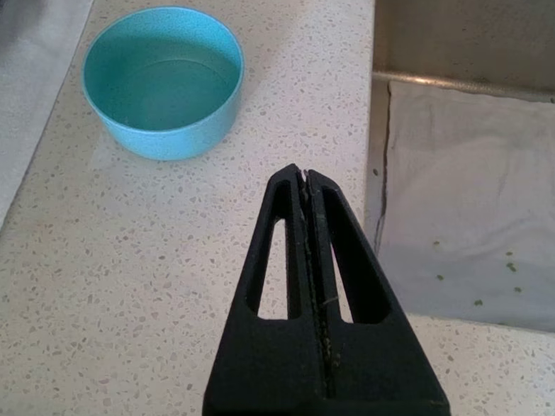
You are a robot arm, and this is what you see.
which farther the spot at pixel [103, 6] or the spot at pixel [404, 76]: The spot at pixel [404, 76].
farther of the spot at pixel [249, 49] and the spot at pixel [444, 91]: The spot at pixel [444, 91].
depth reading for the spot at pixel [86, 208]: 0.319 meters.
